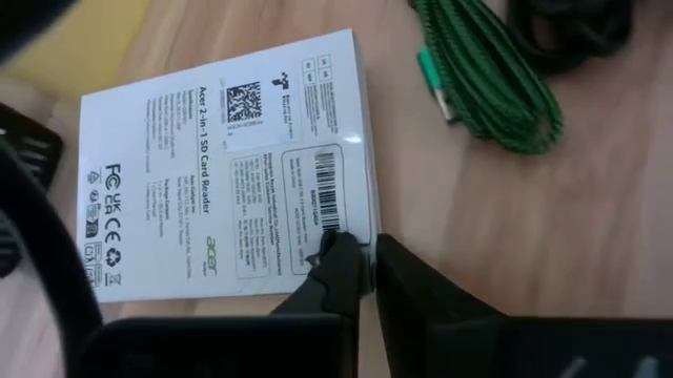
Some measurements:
Question: So how far away from us is the surface at (101, 269) in this picture? No need to be exact. Write numbers in words.
Answer: one hundred thirty-one millimetres

Question: Work out how far the white pack located at (226, 168) is from the camera's viewpoint. No need to be exact. Write numbers in words.
Answer: one hundred twenty-one millimetres

Question: Which one is closer up, the surface at (150, 172) or the surface at (446, 266)?
Answer: the surface at (446, 266)

Question: Camera-to-surface at (446, 48) range? No need to be exact. Write numbers in words.
Answer: one hundred thirteen millimetres

